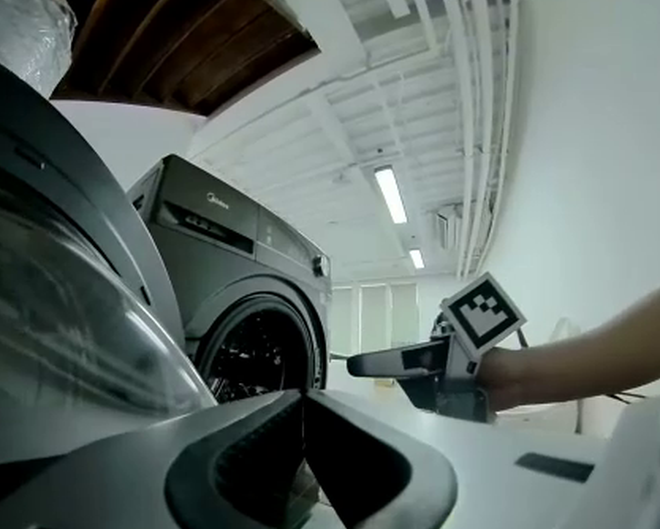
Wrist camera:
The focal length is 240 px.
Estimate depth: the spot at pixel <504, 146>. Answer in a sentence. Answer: The spot at pixel <504, 146> appears at a camera distance of 187.3 centimetres.
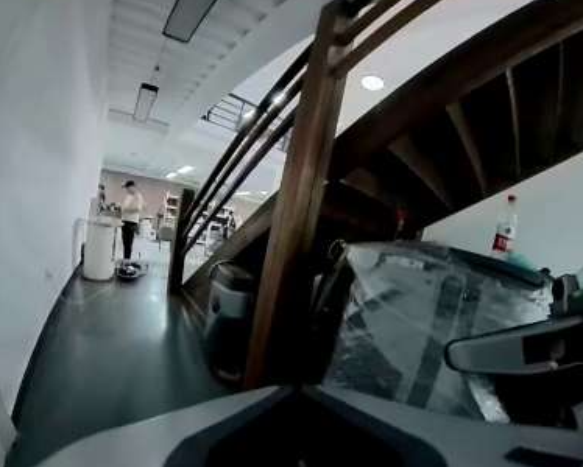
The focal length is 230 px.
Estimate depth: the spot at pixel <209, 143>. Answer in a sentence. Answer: The spot at pixel <209, 143> appears at a camera distance of 436.3 centimetres.
